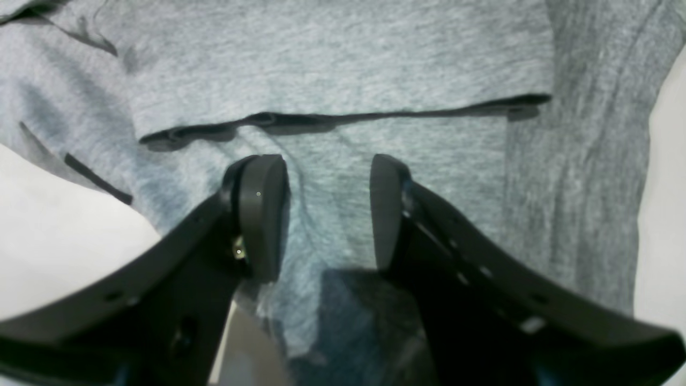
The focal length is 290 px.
Tell me how far into the scene point <144, 279> sits, measured from the camera. No need to be exact. -> Maybe 6 centimeters.
